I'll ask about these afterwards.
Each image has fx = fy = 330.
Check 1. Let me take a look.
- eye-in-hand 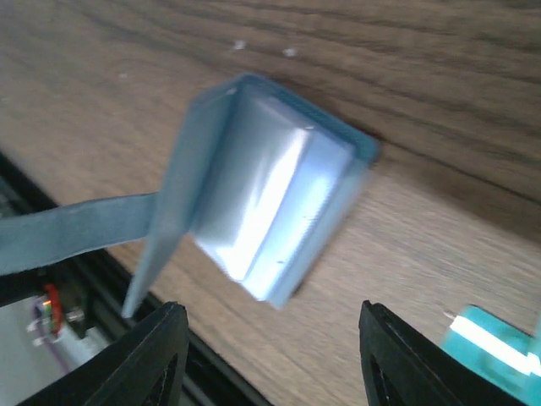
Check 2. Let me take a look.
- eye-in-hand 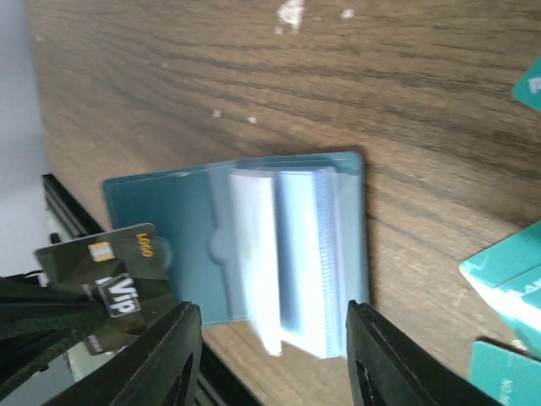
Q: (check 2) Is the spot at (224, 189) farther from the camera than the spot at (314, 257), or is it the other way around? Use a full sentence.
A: Comparing how far the spot at (224, 189) and the spot at (314, 257) are from the camera, the farther is the spot at (224, 189).
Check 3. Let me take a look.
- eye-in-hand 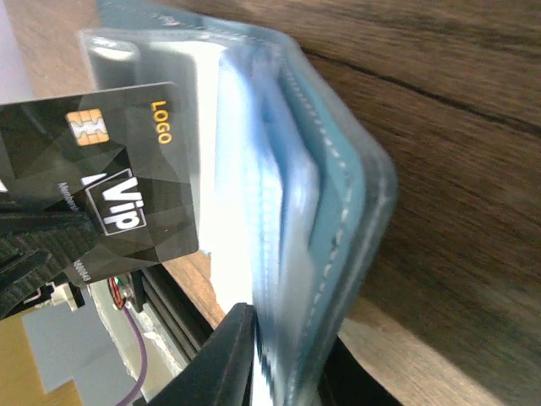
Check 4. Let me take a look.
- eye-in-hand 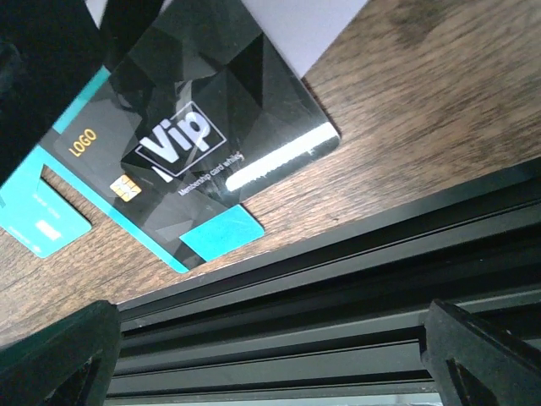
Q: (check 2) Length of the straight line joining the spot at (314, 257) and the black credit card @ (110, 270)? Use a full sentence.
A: The spot at (314, 257) and the black credit card @ (110, 270) sit about 10.6 cm from each other.
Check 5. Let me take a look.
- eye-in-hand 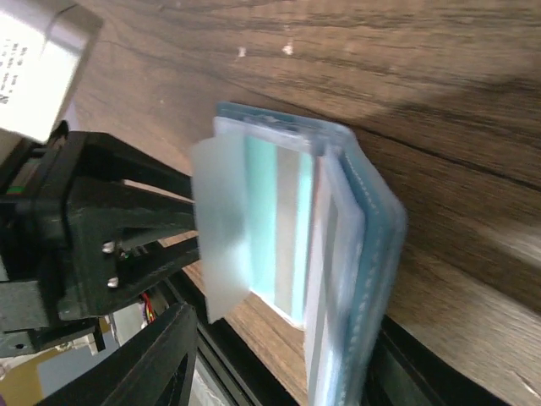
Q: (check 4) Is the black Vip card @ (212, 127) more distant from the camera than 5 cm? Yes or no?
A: yes
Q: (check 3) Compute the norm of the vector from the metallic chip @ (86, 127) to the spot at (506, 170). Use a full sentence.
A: Measured point to point, the metallic chip @ (86, 127) and the spot at (506, 170) are 10.6 cm apart.
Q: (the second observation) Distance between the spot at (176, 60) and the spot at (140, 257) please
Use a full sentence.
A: distance from the spot at (176, 60) to the spot at (140, 257) is roughly 14.0 cm
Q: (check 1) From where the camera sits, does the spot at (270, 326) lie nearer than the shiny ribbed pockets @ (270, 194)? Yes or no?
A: no
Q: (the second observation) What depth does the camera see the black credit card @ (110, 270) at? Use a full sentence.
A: Judging by eye, the black credit card @ (110, 270) is 17.1 cm from the camera.
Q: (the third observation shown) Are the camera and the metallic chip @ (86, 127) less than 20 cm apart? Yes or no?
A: yes
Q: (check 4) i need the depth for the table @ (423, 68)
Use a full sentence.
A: The range from the camera to the table @ (423, 68) is 7.5 cm.
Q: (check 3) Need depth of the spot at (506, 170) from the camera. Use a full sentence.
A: The spot at (506, 170) sits 6.0 cm from the camera.
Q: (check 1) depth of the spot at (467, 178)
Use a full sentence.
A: Judging by eye, the spot at (467, 178) is 12.8 cm from the camera.
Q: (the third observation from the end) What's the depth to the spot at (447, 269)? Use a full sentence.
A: Looking through the camera, the spot at (447, 269) is about 7.5 cm away.
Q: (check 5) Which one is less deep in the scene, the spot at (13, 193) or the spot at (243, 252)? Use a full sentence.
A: Looking at the spot at (13, 193) and the spot at (243, 252), what sits nearer the lens is the spot at (13, 193).
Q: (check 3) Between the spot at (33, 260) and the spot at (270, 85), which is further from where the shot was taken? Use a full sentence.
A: Of the pair the spot at (270, 85) and the spot at (33, 260), the one farther out is the spot at (33, 260).
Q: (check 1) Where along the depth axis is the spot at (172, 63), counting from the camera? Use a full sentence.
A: The spot at (172, 63) has a depth from the camera of 20.9 cm.
